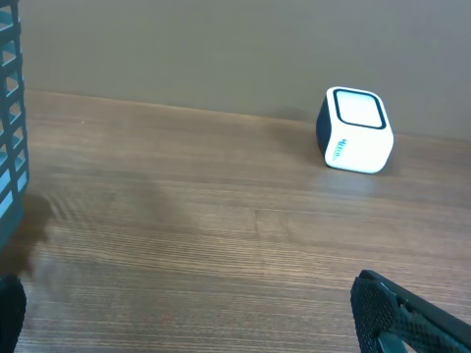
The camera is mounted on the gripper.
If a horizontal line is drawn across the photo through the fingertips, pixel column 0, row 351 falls below it.
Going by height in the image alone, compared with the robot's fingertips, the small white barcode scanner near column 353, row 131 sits higher.
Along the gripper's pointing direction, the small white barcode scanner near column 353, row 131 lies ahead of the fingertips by 0.359 m.
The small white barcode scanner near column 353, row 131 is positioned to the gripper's right.
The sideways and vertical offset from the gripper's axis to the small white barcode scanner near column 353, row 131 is 0.231 m to the right and 0.067 m down.
